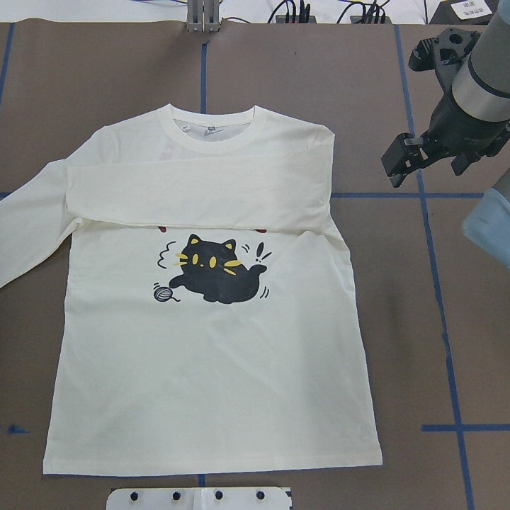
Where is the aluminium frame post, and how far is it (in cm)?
(202, 16), 99.3 cm
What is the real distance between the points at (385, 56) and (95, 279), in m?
0.738
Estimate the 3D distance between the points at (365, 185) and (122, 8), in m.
0.742
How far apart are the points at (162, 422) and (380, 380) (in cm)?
35.0
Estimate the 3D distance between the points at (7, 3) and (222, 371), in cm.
103.4
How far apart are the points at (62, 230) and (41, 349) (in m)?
0.203
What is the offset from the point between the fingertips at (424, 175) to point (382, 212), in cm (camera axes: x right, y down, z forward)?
0.7, 3.5, 19.8
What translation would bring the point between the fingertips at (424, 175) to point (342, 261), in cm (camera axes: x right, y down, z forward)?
-7.5, 12.4, 15.8
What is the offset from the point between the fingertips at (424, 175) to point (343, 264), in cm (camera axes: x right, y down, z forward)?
-7.4, 12.8, 15.6
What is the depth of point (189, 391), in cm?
77.3
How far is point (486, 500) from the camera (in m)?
0.731
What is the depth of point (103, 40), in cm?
102.3
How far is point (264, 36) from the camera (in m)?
1.030
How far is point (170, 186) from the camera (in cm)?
89.9
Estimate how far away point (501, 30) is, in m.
0.442
